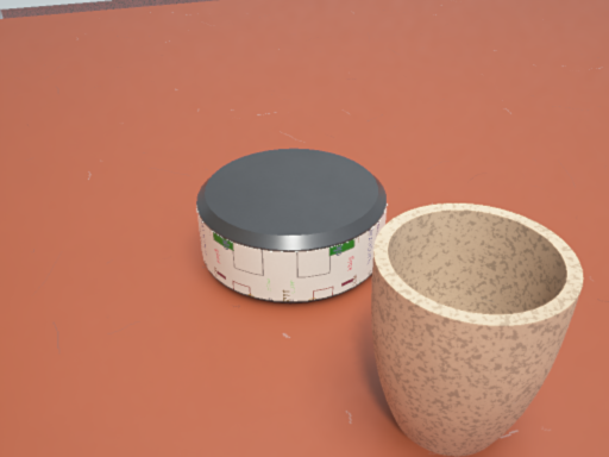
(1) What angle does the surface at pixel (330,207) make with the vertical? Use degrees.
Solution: 90 deg
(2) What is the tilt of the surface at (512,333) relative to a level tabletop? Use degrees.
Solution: 90 deg
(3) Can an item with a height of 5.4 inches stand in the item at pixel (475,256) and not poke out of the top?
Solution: no
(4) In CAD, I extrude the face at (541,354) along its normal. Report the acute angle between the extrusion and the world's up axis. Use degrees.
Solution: 88 deg
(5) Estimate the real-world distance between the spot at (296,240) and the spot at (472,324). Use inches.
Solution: 3.9 inches
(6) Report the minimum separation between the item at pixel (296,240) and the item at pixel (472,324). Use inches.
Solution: 1.6 inches
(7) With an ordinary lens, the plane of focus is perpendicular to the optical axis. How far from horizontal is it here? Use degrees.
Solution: 56 deg
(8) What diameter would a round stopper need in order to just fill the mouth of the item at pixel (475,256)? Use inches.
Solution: 2.0 inches
